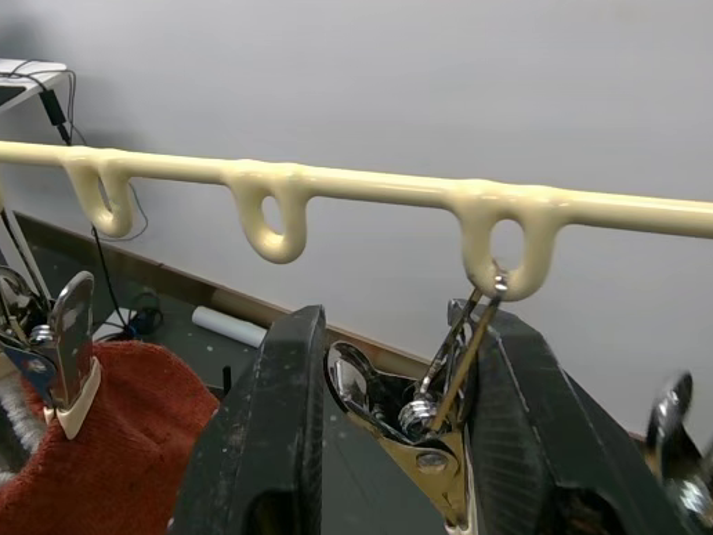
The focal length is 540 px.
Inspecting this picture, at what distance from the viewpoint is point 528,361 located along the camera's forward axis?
0.254ft

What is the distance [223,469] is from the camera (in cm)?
6.2

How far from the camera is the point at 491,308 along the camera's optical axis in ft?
0.288

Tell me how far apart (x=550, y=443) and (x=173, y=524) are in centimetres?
4.4

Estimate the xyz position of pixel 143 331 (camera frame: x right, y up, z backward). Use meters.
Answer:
(-0.461, -0.137, -1.154)

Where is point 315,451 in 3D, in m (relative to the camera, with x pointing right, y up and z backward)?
(-0.005, -0.023, -0.068)

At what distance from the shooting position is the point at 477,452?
8.4 centimetres

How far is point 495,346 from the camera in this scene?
0.082 m

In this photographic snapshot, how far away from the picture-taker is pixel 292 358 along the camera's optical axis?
3.10 inches

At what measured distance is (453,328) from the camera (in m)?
0.089

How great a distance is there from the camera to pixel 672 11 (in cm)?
63.1

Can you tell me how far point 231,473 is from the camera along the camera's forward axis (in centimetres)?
6.2

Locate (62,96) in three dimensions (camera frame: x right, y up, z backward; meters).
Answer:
(-0.524, 0.305, -0.939)
